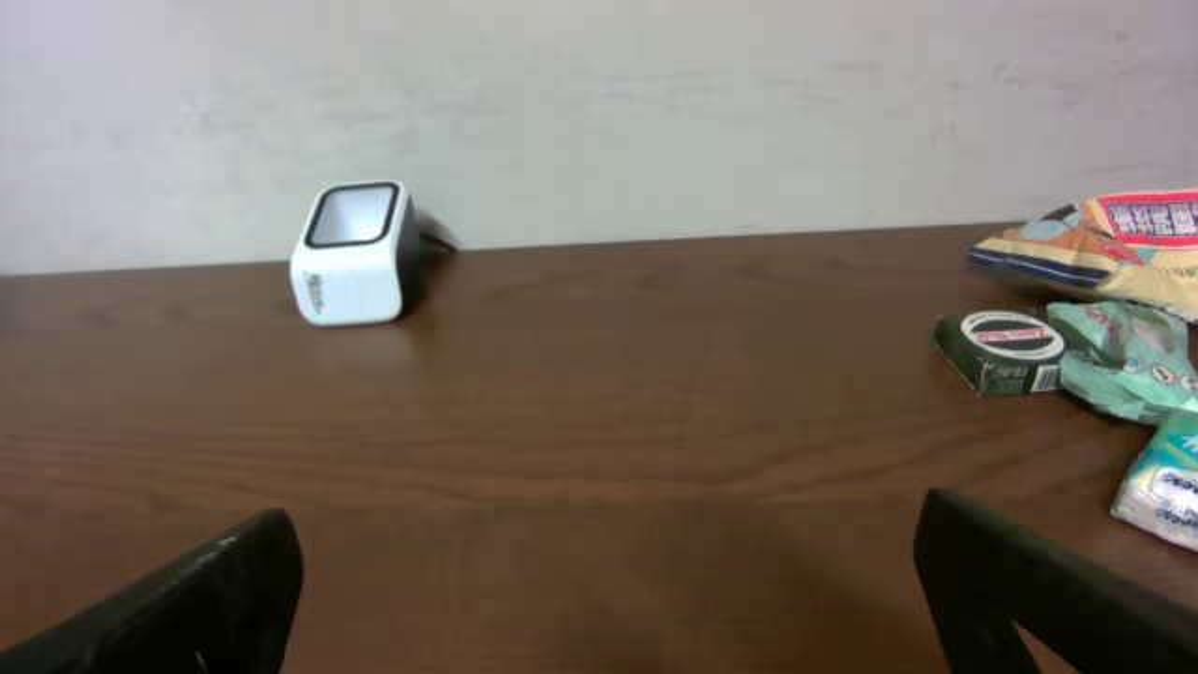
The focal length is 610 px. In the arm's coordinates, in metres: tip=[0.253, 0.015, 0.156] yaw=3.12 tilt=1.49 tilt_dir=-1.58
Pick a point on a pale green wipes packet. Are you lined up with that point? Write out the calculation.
Pale green wipes packet: at (1129, 373)
Where the gripper would land, going straight down: below the image
Gap right in the image ≈ 0.288 m
Gap up in the image ≈ 0.219 m
Image right, in the arm's axes = (cos(yaw), sin(yaw)) = (cos(3.12), sin(3.12)) = (-1.000, 0.022)
Image up, in the arm's axes = (-sin(yaw), cos(yaw)) = (-0.022, -1.000)
Move = gap right * image right + gap up * image up = 0.288 * (-1.000, 0.022) + 0.219 * (-0.022, -1.000) = (-0.293, -0.213) m
Target = tip + move = (0.253, 0.015) + (-0.293, -0.213) = (-0.040, -0.198) m
Distance to move = sqrt((-0.293)^2 + (-0.213)^2) = 0.362 m
Lined up (within 0.02 m)? 0.362 >= 0.02, so no
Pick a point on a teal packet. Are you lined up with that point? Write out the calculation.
Teal packet: at (1157, 493)
Where the gripper would land, going straight down: below the image
Gap right in the image ≈ 0.247 m
Gap up in the image ≈ 0.141 m
Image right, in the arm's axes = (cos(yaw), sin(yaw)) = (cos(3.12), sin(3.12)) = (-1.000, 0.022)
Image up, in the arm's axes = (-sin(yaw), cos(yaw)) = (-0.022, -1.000)
Move = gap right * image right + gap up * image up = 0.247 * (-1.000, 0.022) + 0.141 * (-0.022, -1.000) = (-0.250, -0.136) m
Target = tip + move = (0.253, 0.015) + (-0.250, -0.136) = (0.003, -0.121) m
Distance to move = sqrt((-0.250)^2 + (-0.136)^2) = 0.285 m
Lined up (within 0.02 m)? 0.285 >= 0.02, so no
